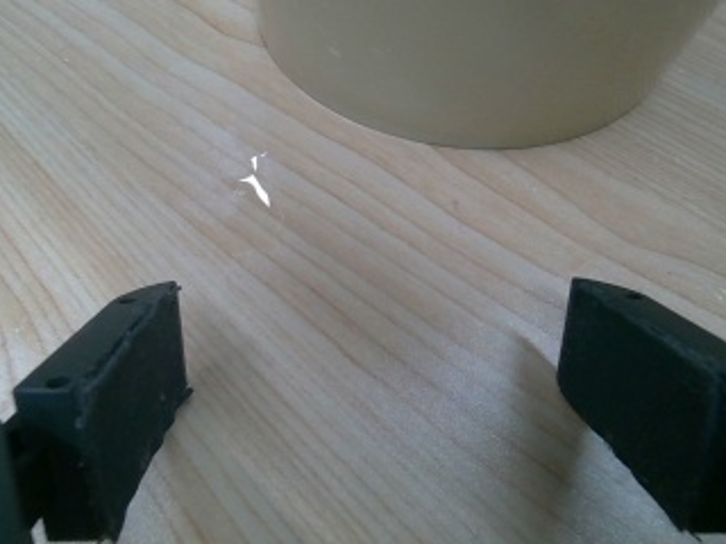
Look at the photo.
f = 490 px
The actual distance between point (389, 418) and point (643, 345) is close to five centimetres.
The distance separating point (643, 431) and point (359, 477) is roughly five centimetres.
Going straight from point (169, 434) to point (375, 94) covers nine centimetres.
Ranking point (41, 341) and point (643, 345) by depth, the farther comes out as point (41, 341).
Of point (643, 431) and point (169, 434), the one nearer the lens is point (643, 431).
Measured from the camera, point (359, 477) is nine centimetres away.
